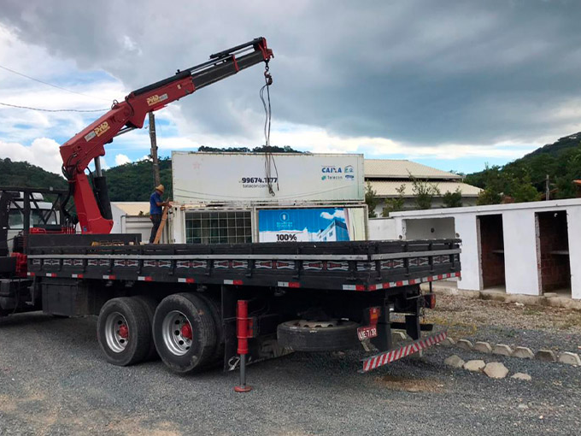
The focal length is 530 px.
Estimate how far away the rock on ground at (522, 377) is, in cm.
648.0
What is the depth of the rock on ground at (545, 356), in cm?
725.8
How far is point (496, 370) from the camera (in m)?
6.668
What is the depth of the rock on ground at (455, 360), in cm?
718.4
